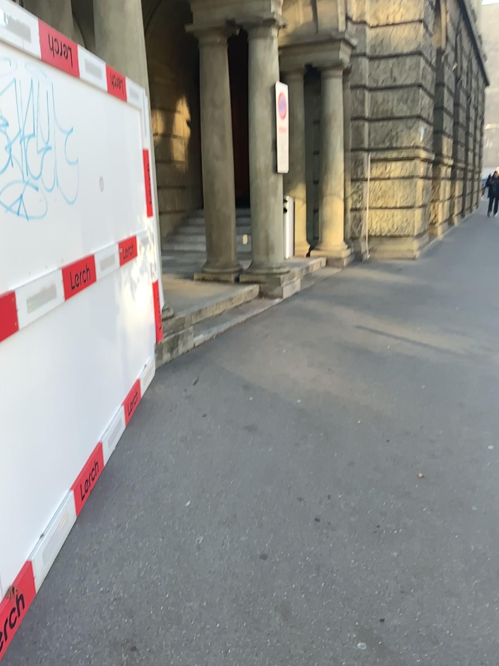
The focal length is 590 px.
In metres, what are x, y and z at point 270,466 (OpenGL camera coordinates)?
(0.11, -0.72, -3.22)

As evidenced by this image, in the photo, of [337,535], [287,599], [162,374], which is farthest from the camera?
[162,374]

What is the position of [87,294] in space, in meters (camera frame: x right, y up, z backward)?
(-0.83, 0.20, -3.03)

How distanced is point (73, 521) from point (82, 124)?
6.24 ft

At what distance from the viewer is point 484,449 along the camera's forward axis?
3361 millimetres

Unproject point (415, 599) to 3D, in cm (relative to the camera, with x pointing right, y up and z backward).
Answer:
(61, -98, -220)

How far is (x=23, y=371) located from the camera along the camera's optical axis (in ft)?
7.22

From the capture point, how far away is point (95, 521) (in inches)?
107

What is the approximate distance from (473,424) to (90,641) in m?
2.58

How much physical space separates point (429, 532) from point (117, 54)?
3.93 m

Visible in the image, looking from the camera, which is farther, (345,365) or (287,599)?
(345,365)

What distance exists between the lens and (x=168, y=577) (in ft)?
7.67

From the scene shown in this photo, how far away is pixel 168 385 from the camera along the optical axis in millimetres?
4477

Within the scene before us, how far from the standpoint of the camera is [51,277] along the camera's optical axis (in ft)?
8.19

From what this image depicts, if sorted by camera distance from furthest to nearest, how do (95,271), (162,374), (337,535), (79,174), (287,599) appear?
(162,374), (95,271), (79,174), (337,535), (287,599)

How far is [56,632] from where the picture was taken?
2069 mm

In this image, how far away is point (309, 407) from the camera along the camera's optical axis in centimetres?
399

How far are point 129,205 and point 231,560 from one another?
99.7 inches

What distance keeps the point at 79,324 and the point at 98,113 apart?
1.20 metres

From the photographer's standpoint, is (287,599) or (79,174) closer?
(287,599)

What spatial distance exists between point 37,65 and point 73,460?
171cm

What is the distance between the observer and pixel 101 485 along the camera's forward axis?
120 inches
